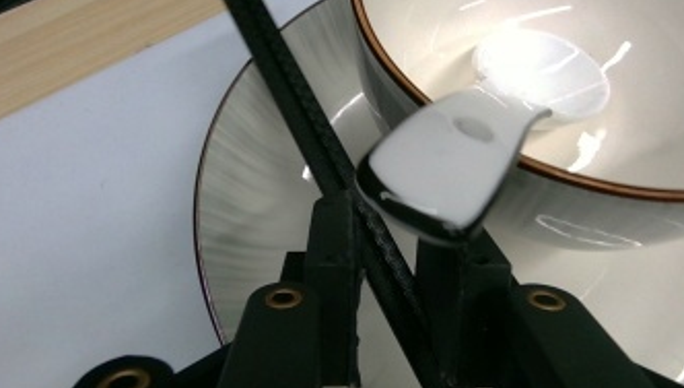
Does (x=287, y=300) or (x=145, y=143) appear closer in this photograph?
(x=287, y=300)

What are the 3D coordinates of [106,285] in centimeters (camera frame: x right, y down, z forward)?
(-7.8, 3.0, 14.8)

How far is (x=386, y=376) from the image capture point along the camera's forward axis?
12.5 centimetres

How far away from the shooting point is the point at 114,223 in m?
0.158

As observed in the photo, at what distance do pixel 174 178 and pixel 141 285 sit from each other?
0.132ft

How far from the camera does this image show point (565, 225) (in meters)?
0.089

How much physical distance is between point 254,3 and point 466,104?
0.097m

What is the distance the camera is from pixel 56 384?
0.135 meters

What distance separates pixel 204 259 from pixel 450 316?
0.224 ft

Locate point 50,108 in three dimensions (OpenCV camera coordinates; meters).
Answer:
(-0.118, -0.035, 0.182)

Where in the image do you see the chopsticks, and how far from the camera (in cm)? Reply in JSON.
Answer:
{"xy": [303, 108], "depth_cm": 12.3}

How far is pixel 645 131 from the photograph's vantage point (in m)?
0.129

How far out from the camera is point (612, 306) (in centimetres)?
13.0

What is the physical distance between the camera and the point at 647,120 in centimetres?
13.0

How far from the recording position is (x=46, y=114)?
0.594 feet

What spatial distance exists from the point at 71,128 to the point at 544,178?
0.576 ft

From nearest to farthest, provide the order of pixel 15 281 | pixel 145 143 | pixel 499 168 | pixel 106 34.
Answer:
pixel 499 168
pixel 15 281
pixel 145 143
pixel 106 34

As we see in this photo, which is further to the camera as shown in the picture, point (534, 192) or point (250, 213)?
point (250, 213)
